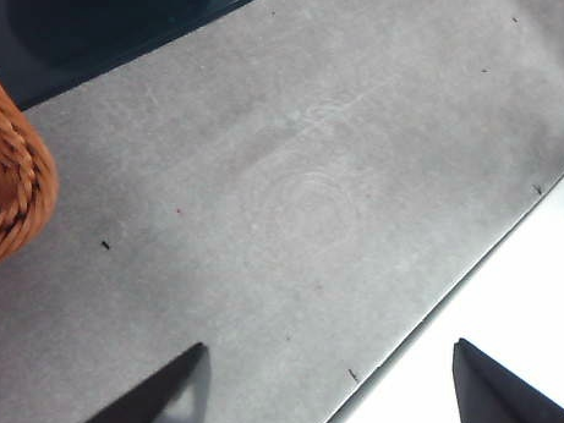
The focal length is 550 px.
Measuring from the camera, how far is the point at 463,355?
0.11 m

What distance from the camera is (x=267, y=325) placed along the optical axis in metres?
0.32

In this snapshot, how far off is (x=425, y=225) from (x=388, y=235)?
3.1 cm

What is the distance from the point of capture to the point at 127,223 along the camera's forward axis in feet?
1.03

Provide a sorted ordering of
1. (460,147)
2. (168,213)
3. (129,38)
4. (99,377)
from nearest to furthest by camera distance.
(99,377)
(168,213)
(129,38)
(460,147)

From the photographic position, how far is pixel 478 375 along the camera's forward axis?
0.10 meters

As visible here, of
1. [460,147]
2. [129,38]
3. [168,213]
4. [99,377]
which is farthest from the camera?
[460,147]

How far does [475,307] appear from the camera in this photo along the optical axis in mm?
372

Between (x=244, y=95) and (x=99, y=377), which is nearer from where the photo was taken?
(x=99, y=377)

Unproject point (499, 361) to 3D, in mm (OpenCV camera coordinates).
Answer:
(147, 102, 364)

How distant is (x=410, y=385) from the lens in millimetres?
338

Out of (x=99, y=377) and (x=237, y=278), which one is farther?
(x=237, y=278)

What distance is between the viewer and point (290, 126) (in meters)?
0.37

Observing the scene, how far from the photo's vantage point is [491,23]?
0.47m

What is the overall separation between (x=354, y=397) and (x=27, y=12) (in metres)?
0.29

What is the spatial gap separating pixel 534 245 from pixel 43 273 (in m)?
0.33

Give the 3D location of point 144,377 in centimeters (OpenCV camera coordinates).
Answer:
(-7.0, 8.5, 29.3)

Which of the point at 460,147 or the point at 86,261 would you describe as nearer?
the point at 86,261

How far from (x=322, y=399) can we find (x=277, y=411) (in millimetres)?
28

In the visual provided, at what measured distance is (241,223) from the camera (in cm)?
33.6

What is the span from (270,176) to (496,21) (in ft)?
0.88

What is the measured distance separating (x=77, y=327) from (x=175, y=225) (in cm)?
7.3

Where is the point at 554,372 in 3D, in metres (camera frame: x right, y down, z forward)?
(0.191, 0.113, 0.374)
